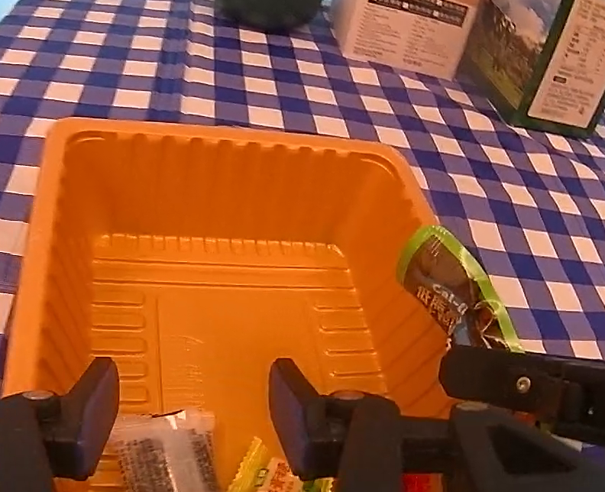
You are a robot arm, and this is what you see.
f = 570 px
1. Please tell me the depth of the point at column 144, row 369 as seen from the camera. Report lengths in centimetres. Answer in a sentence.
Measured from the camera, the point at column 144, row 369 is 27.3cm away.
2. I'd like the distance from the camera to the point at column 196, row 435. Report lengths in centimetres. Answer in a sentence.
The range from the camera to the point at column 196, row 435 is 23.7cm.
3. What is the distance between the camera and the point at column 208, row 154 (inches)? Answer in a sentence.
In this image, the depth of the point at column 208, row 154 is roughly 12.5in.
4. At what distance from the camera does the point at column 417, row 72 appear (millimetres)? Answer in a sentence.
In this image, the depth of the point at column 417, row 72 is roughly 607mm.
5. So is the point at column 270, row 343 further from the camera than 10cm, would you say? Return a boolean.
True
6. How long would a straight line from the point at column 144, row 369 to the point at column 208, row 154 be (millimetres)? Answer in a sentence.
The Euclidean distance from the point at column 144, row 369 to the point at column 208, row 154 measures 125mm.
